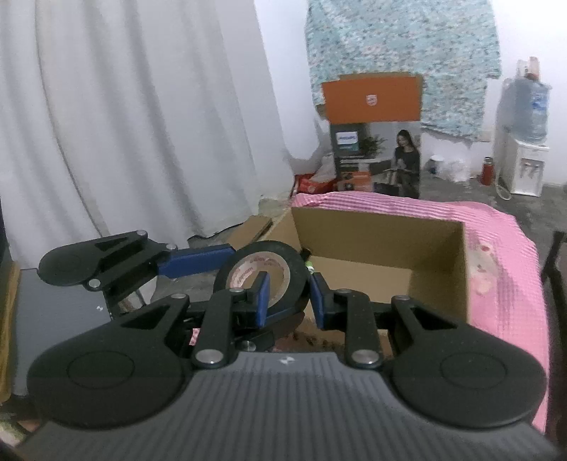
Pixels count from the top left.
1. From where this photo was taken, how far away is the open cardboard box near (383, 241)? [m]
0.449 metres.
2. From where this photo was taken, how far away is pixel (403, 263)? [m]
0.451 metres.
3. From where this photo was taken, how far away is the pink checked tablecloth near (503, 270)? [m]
0.364 metres.
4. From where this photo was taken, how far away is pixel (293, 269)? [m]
0.153 metres.
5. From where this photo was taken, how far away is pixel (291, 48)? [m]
1.514 metres.
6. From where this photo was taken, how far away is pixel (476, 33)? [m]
1.049 metres.
